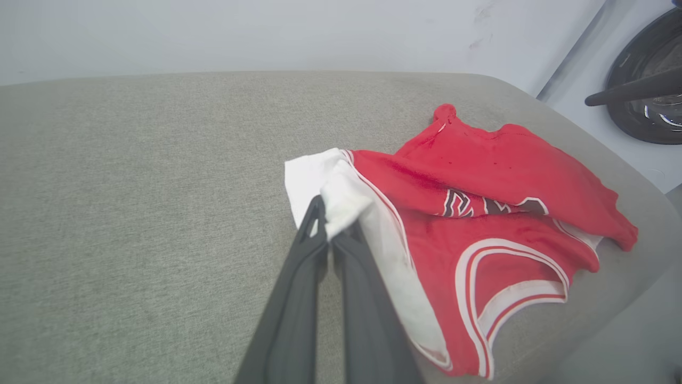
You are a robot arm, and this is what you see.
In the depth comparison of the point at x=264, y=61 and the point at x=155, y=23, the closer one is the point at x=155, y=23.
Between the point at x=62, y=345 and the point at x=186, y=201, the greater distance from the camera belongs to the point at x=186, y=201.
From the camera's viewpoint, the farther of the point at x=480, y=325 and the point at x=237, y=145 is the point at x=237, y=145.
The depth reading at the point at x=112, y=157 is 9.6 in.
